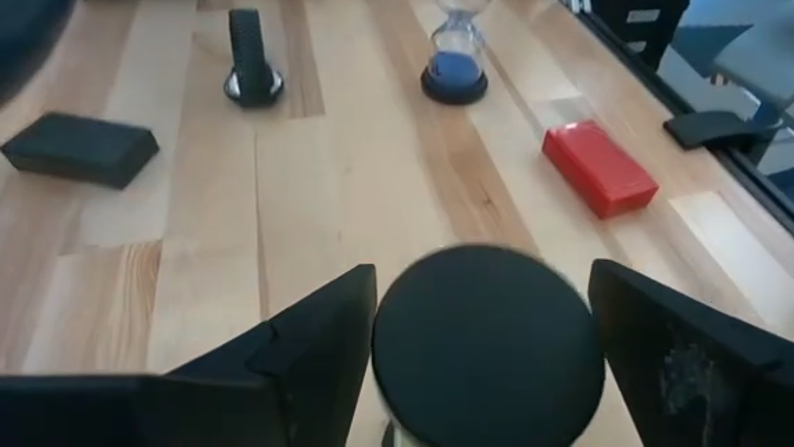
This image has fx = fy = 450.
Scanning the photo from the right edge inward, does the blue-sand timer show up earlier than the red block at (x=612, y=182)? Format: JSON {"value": "no"}
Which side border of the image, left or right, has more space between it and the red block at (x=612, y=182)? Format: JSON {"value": "left"}
